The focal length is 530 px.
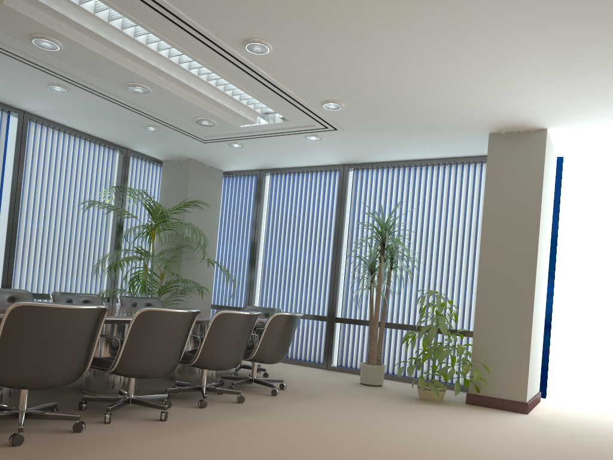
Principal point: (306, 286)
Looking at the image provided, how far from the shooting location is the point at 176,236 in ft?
25.3

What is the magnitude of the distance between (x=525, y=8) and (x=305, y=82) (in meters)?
2.09

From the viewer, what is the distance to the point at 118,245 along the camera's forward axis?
794cm

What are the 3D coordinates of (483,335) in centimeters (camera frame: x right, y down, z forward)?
(196, 54, 583)

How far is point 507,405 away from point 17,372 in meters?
4.68

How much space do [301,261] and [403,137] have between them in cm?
266

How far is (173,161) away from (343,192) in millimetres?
2801

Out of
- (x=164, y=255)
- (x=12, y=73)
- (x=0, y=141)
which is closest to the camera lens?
(x=12, y=73)

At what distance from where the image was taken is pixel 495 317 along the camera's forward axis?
5.78 meters

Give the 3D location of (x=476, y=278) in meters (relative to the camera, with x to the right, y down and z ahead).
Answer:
(2.21, -0.10, 6.84)

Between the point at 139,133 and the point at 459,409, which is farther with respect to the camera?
the point at 139,133

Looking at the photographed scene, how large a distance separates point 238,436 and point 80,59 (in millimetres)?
3379

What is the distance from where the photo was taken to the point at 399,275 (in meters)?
7.36

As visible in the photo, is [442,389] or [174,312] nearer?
[174,312]

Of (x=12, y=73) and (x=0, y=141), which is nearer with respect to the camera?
(x=12, y=73)

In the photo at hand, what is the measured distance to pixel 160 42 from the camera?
4.59 m

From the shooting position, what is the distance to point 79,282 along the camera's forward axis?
296 inches

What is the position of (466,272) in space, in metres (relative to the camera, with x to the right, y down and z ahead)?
(2.11, -0.18, 6.96)

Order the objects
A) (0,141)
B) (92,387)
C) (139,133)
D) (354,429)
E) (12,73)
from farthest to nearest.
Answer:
(139,133) → (0,141) → (12,73) → (92,387) → (354,429)

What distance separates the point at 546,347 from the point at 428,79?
94.7 feet

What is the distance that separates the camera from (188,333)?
4.17 meters

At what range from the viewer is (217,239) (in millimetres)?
9110

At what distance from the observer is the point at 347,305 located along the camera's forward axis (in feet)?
25.6
